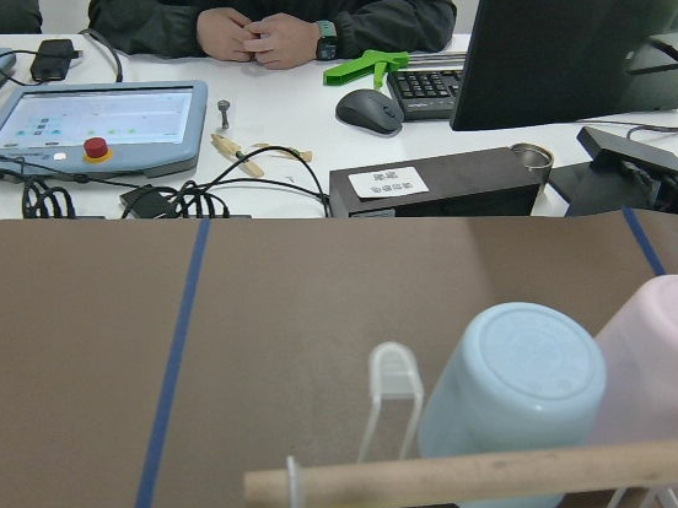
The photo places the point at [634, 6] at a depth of 53.9 cm.
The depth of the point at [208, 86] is 93.7 cm.
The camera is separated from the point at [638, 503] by 34.6 cm.
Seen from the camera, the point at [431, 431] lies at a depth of 25.7 cm.
